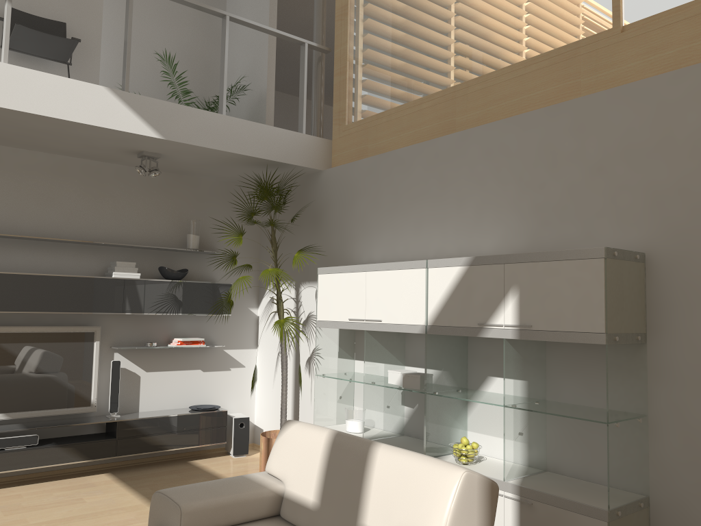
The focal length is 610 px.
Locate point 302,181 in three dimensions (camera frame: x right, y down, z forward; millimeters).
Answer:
(-465, -787, 5843)

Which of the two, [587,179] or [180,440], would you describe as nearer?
[587,179]

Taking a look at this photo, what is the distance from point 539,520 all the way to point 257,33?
18.9ft

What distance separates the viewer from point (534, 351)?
141 inches

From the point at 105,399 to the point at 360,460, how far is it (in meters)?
3.53

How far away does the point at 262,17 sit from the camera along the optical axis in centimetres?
678

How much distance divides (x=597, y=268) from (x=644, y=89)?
1.07 meters

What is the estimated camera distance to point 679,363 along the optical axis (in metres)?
3.05

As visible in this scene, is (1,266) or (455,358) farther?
(1,266)

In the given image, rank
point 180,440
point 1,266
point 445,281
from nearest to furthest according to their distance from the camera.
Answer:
1. point 445,281
2. point 1,266
3. point 180,440

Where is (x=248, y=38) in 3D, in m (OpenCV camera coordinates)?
(-1.18, -2.60, 7.02)

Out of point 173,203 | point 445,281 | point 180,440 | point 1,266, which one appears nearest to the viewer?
point 445,281

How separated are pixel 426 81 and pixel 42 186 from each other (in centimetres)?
330

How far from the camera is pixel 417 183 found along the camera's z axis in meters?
4.60

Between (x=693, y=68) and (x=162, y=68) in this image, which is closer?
(x=693, y=68)

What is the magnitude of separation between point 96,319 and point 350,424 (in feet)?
8.08

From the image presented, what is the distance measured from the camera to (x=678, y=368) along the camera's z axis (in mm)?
3047

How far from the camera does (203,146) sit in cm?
485

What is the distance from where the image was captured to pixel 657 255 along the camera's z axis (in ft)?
10.4

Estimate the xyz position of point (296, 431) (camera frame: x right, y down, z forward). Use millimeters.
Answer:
(-273, 844, 3050)

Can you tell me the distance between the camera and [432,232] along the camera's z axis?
4446mm

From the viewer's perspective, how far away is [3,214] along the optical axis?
4.92 metres

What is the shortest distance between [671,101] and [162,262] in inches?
172
